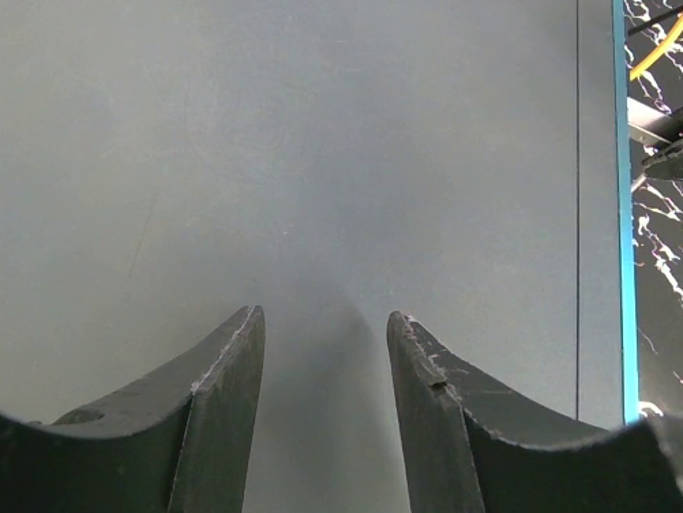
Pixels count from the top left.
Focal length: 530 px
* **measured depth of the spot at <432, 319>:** 7.0 in
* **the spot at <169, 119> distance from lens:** 7.6 in
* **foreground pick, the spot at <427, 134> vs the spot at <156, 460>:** the spot at <156, 460>
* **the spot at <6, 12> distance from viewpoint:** 7.9 in
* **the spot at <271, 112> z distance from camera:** 7.9 in
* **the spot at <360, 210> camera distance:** 7.5 in
